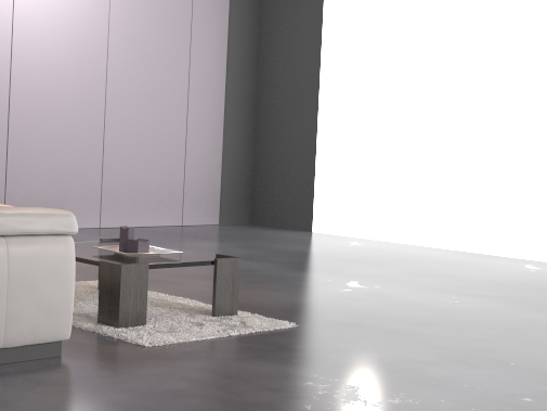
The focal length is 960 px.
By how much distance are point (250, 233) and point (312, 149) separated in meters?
1.16

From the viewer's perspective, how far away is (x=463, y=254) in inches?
320

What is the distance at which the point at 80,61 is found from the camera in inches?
331

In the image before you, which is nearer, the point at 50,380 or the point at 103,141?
the point at 50,380

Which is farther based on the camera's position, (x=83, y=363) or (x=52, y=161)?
(x=52, y=161)

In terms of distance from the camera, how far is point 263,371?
3456mm

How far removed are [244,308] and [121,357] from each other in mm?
1310

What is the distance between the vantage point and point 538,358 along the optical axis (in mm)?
3986

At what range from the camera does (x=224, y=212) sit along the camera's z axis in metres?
9.88

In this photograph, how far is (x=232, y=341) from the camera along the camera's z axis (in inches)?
156

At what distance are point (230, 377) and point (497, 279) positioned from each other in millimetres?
3621

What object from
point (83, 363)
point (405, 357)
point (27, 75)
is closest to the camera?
point (83, 363)

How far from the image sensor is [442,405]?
315 cm

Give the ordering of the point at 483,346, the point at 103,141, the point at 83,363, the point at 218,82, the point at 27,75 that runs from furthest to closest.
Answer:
1. the point at 218,82
2. the point at 103,141
3. the point at 27,75
4. the point at 483,346
5. the point at 83,363

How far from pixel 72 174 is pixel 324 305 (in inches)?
160

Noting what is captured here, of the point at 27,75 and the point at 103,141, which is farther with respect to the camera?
the point at 103,141

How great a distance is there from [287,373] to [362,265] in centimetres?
354

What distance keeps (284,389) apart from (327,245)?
5.06 m

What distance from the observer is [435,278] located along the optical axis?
642cm

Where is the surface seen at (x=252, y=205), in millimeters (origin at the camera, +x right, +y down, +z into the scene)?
(-221, -2, 10139)

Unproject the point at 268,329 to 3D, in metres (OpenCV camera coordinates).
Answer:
(-0.03, 0.54, 4.22)

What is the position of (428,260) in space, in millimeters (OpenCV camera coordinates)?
(1182, 420, 7473)

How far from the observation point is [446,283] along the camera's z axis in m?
6.18
